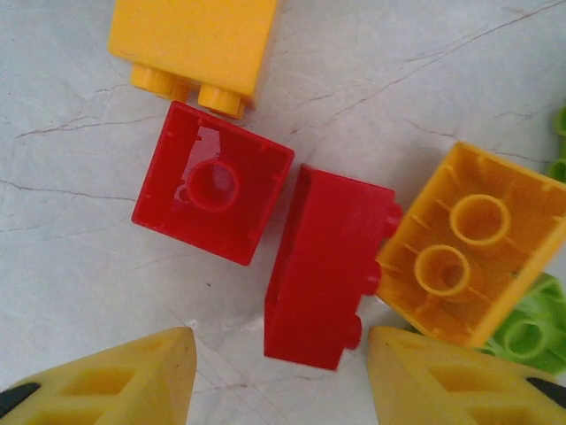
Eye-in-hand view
### Grasp planning: width of the upturned red brick located at (212, 190)?
1: 31 mm
2: 5 mm
3: 16 mm
4: 9 mm
1

### What's the distance from my viewpoint to the upturned red brick located at (212, 190)?
1: 88 mm
2: 43 mm
3: 62 mm
1

### Checking: how far is the upturned orange brick located at (469, 243) from my camera right now?
1: 42 mm
2: 88 mm
3: 61 mm
2

